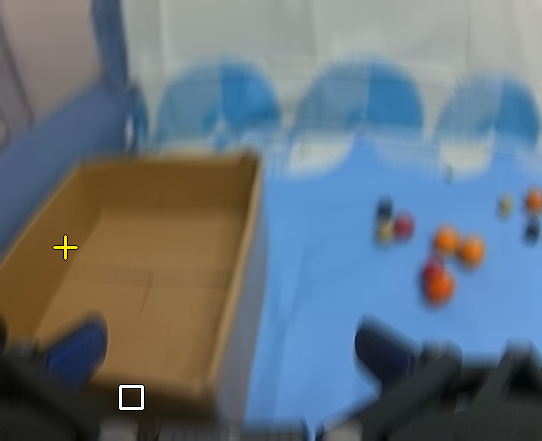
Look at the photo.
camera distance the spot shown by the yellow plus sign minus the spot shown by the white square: 227 millimetres.
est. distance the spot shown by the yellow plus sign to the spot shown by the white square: 309 millimetres.
